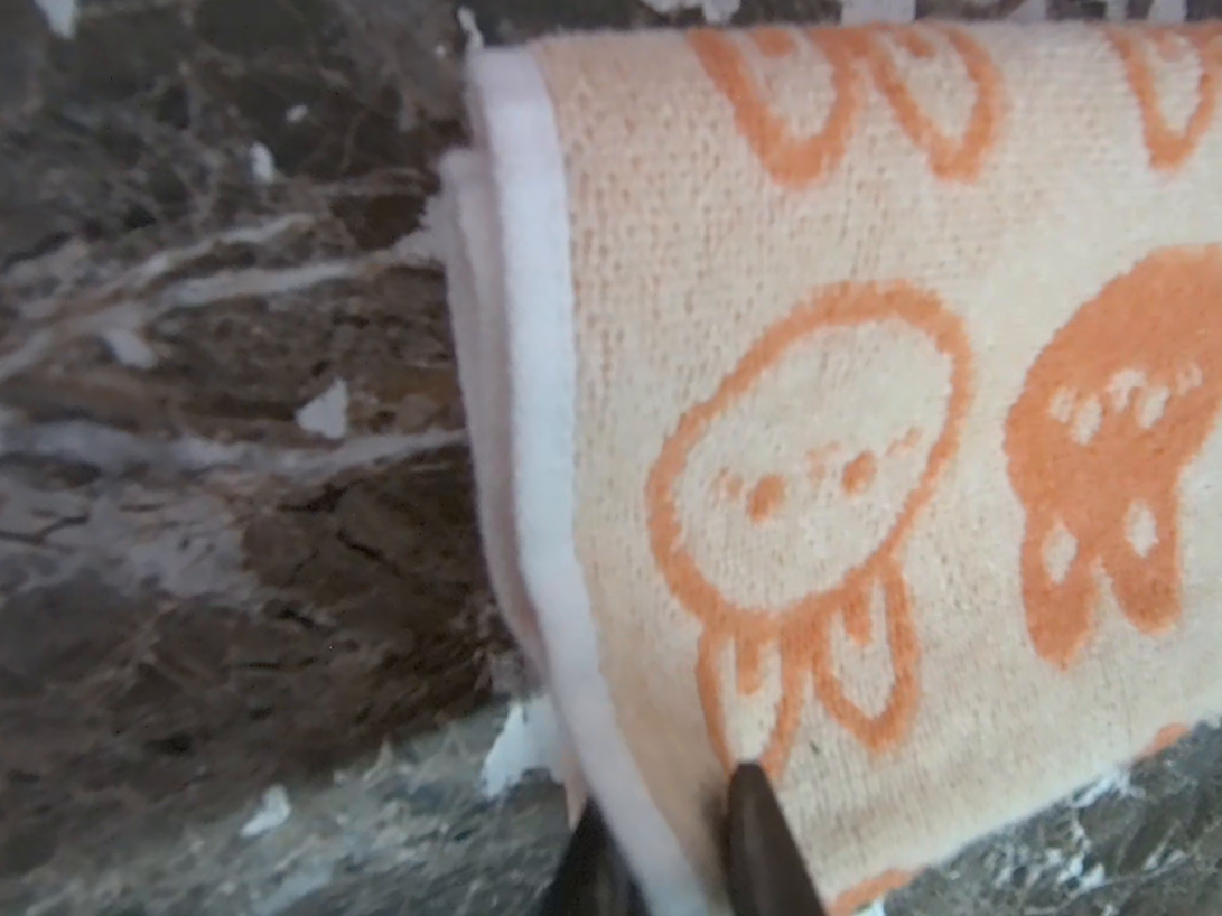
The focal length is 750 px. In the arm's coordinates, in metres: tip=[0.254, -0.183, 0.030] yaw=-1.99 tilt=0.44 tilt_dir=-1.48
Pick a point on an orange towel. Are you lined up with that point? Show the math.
Orange towel: at (1031, 381)
Going straight down, the gripper lands at: (670, 810)
Offset right in the image ≈ 0.057 m
Offset up in the image ≈ 0.045 m
Image right, in the arm's axes = (cos(yaw), sin(yaw)) = (cos(-1.99), sin(-1.99)) = (-0.407, -0.913)
Image up, in the arm's axes = (-sin(yaw), cos(yaw)) = (0.913, -0.407)
Move = offset right * image right + offset up * image up = 0.057 * (-0.407, -0.913) + 0.045 * (0.913, -0.407) = (0.018, -0.070) m
Target = tip + move = (0.254, -0.183) + (0.018, -0.070) = (0.272, -0.253) m
Distance to move = sqrt(0.018^2 + (-0.070)^2) = 0.072 m
Lined up (within 0.02 m)? 0.072 >= 0.02, so no
